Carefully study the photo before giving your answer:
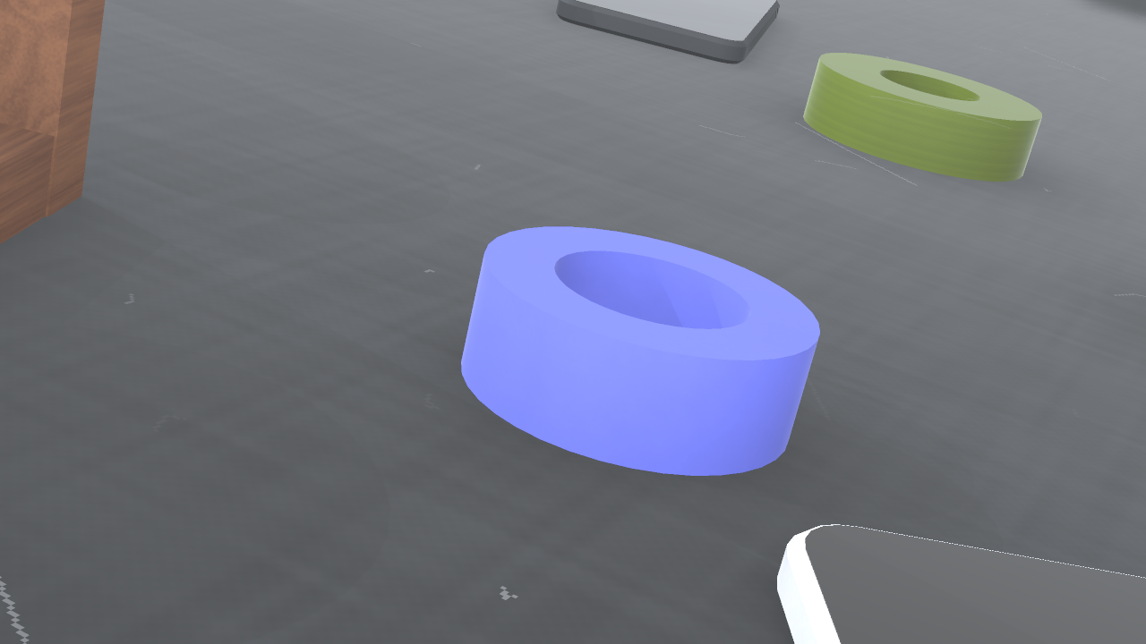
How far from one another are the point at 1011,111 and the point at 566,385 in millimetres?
295

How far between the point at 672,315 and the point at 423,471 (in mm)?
68

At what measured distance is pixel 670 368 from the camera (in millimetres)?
233

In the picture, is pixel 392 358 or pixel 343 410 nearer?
pixel 343 410

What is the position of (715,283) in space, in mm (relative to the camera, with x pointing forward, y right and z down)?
(269, 24, -6)

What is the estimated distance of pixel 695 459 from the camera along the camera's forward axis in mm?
239

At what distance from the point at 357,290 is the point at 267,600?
105 mm

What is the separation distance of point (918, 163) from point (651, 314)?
22.2 cm

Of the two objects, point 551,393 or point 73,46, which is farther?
point 73,46

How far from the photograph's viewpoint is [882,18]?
77.4cm

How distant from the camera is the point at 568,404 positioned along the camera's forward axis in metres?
0.237

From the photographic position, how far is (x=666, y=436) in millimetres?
237

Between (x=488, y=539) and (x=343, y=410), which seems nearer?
(x=488, y=539)

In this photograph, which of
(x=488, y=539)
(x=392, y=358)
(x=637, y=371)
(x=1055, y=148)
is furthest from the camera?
(x=1055, y=148)

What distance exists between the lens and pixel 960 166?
47.5 cm

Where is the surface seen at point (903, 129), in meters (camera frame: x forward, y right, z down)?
(0.473, 0.097, -0.056)

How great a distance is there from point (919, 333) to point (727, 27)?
0.933ft

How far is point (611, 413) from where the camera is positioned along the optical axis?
235mm

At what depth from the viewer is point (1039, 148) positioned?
0.549 m

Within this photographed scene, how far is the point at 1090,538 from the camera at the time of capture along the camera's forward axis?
251 mm

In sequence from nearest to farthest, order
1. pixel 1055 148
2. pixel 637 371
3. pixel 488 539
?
pixel 488 539 → pixel 637 371 → pixel 1055 148

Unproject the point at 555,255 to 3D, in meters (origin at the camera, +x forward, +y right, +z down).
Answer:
(0.262, -0.003, -0.011)

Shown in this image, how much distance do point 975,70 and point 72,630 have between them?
0.577 metres
